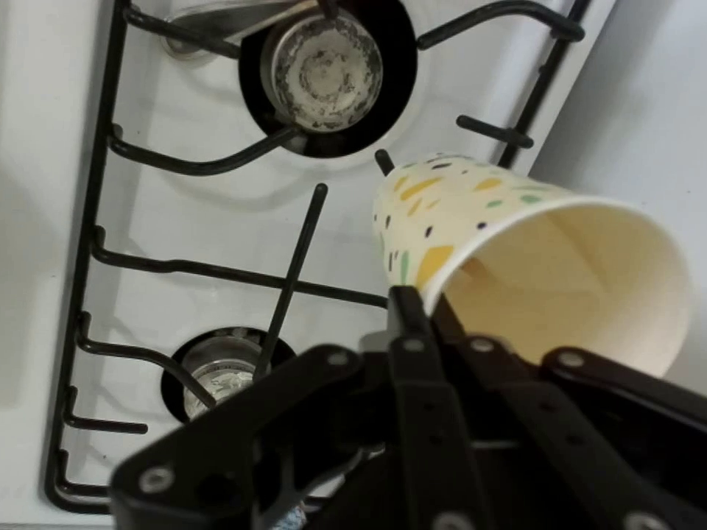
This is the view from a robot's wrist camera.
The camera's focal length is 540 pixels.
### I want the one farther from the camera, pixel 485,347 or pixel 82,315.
pixel 82,315

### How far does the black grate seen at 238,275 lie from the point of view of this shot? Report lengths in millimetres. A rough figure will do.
322 mm

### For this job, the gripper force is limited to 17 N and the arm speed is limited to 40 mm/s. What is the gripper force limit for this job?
The gripper force limit is 17 N.

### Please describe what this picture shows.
The picture shows a black gripper holding a cream paper cup with yellow, green and dark flecks above a white gas stove with a black grate.

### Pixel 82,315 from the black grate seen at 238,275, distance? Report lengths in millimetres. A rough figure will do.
95 mm

